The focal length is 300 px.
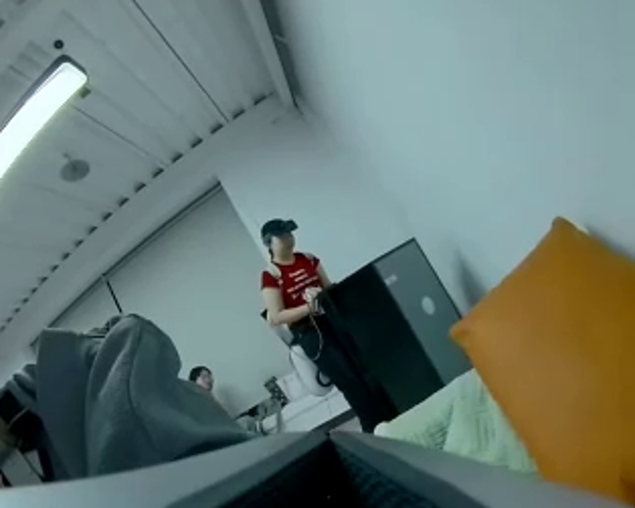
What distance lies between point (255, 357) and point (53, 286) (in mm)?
2132

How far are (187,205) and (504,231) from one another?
7.988 ft

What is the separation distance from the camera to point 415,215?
1.656 meters

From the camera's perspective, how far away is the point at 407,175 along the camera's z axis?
146.7 cm

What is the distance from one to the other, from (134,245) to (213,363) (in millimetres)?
1264

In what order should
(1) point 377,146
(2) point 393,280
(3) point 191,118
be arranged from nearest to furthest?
1. (2) point 393,280
2. (1) point 377,146
3. (3) point 191,118

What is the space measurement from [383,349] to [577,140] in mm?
906

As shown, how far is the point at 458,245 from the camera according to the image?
4.399 ft

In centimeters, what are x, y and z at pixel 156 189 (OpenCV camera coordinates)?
(-137.3, -56.7, 248.4)

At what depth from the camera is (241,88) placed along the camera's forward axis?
2.155 m

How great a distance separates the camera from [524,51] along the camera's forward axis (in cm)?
49.8

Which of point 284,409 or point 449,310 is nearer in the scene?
point 449,310

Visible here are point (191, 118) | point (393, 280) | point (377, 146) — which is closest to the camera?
point (393, 280)

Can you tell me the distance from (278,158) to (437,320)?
1811 millimetres

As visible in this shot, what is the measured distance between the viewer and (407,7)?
770 mm

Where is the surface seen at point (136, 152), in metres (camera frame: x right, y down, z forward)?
(-1.364, -0.779, 2.129)

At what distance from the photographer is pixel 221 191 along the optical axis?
2591mm

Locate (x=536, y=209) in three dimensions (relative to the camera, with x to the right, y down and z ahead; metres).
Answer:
(0.602, -0.133, 0.739)

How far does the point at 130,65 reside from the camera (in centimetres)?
146.9

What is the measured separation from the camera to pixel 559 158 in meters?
0.571

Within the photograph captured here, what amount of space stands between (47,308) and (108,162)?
1.664 m

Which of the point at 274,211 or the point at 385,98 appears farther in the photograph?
the point at 274,211

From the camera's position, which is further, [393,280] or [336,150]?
[336,150]
